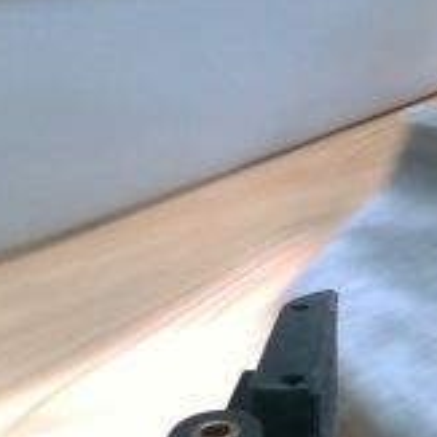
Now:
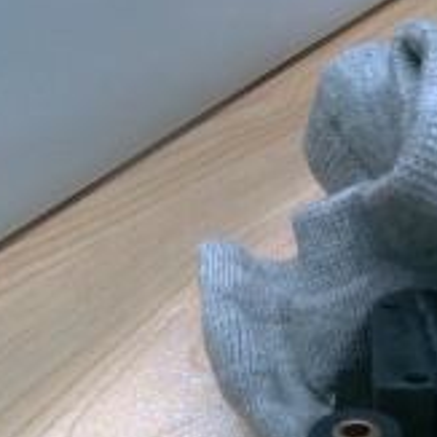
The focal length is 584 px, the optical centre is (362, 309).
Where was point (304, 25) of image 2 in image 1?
[361, 106]
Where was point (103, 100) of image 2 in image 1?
[242, 122]
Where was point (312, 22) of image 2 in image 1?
[366, 105]
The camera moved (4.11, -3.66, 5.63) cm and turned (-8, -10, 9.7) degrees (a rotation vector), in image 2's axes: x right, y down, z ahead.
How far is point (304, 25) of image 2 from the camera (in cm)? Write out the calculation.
In image 1: (361, 106)
Lens distortion: small
With the camera's turn undone = (361, 106) rotated by (8, 10, -9.7) degrees = (422, 1)
Parallax in x = 422 - 304 = 118 px
Pixels from centre = 422 - 362 = 60 px
Depth = (focal length * move right - pixels from centre * move ahead) / parallax = (584 * 4.11 - 60 * 5.63) / 118 = (2400.24 - 337.8) / 118 = 2062.44 / 118 = 17.5 cm
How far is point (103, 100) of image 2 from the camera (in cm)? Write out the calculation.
In image 1: (242, 122)
Lens distortion: small
With the camera's turn undone = (242, 122) rotated by (8, 10, -9.7) degrees = (304, 49)
Parallax in x = 304 - 103 = 201 px
Pixels from centre = 304 - 362 = -58 px
Depth = (focal length * move right - pixels from centre * move ahead) / parallax = (584 * 4.11 - (-58) * 5.63) / 201 = (2400.24 - (-326.54)) / 201 = 2726.78 / 201 = 13.6 cm
